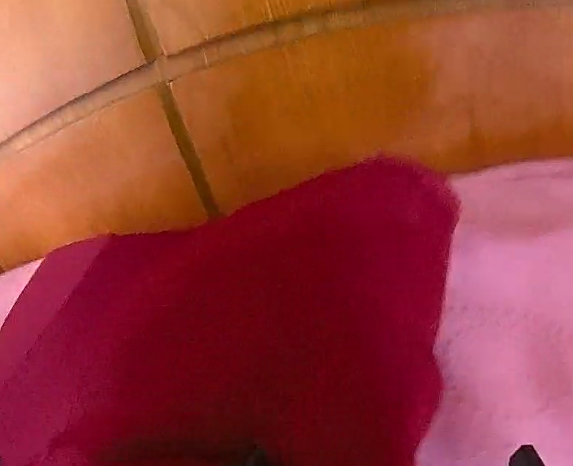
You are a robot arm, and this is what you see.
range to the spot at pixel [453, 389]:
0.182 metres
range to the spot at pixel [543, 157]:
0.353 metres
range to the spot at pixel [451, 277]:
0.241 metres
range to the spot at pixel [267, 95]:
0.396 metres
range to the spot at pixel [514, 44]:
0.307 metres
